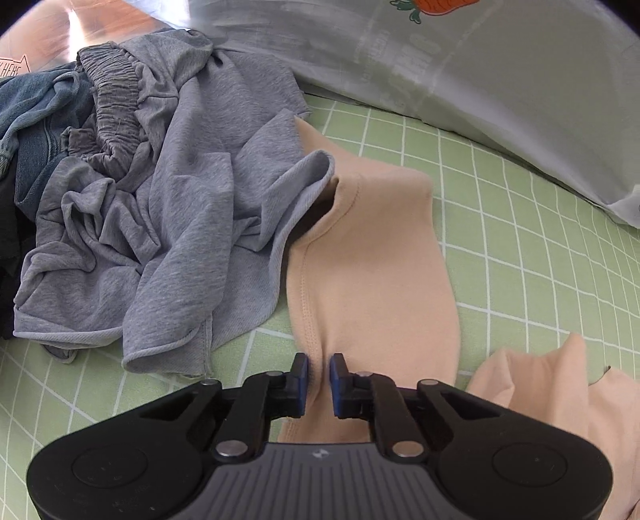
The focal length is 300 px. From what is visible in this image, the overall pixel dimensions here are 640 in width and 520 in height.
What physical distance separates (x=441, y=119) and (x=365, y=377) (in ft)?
0.938

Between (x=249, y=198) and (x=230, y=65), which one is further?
(x=230, y=65)

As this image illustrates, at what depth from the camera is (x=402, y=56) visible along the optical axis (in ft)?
0.672

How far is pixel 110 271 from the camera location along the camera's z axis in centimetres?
15.7

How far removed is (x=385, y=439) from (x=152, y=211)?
18.3 cm

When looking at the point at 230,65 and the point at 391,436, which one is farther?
the point at 230,65

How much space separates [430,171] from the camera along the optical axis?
24.2 centimetres

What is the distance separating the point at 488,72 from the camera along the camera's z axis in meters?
0.186

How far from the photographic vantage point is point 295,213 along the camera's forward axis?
0.157 metres

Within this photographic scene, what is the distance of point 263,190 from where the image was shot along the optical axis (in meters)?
0.190

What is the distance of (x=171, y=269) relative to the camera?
14.0 centimetres

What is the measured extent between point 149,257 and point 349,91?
25.6 centimetres

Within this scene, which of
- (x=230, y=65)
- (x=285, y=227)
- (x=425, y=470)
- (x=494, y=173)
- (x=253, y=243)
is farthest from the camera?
(x=494, y=173)

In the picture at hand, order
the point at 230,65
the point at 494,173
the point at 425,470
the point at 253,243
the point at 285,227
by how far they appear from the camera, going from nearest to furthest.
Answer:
the point at 425,470
the point at 285,227
the point at 253,243
the point at 230,65
the point at 494,173

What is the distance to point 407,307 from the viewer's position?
174mm

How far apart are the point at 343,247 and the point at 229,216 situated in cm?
7.0

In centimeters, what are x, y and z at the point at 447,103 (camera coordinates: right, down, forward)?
(12.6, -18.6, 23.3)

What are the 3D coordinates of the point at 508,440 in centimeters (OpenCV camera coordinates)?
(4.6, 3.6, 5.5)

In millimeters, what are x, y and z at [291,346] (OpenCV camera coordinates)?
(-16, 32, 173)

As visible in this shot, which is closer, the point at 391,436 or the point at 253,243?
the point at 391,436

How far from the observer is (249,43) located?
233mm

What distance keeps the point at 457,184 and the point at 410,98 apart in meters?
0.105

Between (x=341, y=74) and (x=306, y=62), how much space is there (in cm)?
4.0
